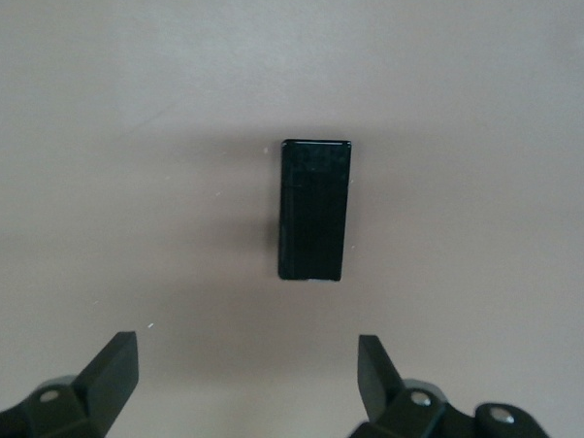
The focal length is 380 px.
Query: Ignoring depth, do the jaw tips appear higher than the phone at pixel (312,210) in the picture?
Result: no
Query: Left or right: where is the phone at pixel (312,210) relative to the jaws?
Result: right
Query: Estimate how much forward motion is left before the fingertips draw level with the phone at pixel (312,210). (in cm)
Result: around 23.8 centimeters
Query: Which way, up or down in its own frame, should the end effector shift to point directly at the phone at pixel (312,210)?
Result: up
